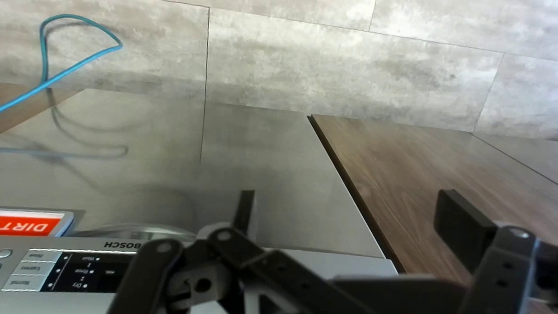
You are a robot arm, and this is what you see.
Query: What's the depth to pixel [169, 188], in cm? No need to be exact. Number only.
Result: 49
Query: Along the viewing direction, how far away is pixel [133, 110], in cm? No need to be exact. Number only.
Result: 78
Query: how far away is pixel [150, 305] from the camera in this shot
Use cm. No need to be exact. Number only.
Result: 8
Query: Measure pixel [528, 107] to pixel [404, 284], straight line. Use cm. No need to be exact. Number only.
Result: 132
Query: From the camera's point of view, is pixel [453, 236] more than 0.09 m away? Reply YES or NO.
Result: YES
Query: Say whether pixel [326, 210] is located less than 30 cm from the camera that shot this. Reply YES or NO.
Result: NO
